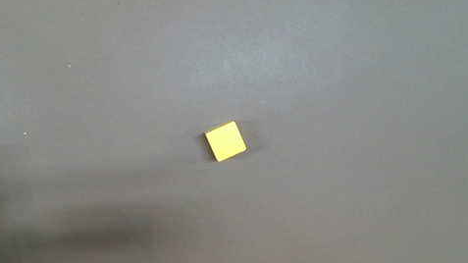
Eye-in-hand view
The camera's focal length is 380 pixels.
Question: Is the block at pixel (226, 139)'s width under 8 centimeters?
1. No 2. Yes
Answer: 2

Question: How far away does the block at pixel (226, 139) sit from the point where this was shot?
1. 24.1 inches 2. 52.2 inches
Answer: 1

